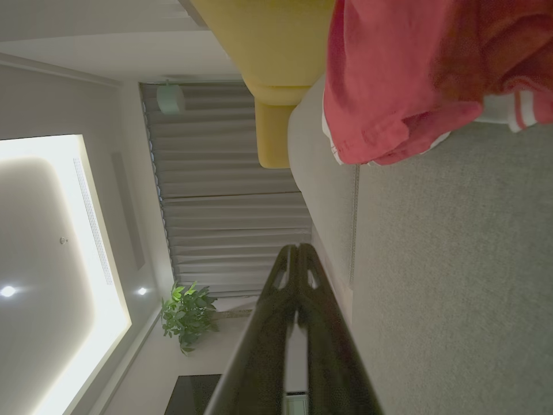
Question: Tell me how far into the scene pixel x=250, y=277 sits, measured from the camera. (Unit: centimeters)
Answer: 420.9 centimeters.

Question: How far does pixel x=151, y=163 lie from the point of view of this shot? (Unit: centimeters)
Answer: 369.6 centimeters.

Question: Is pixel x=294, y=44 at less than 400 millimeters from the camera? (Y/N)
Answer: N.

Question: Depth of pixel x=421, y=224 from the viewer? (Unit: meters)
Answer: 0.209 meters.

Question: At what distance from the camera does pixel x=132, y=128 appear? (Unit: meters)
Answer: 3.577 meters.

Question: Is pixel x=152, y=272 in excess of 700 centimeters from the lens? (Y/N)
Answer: N.

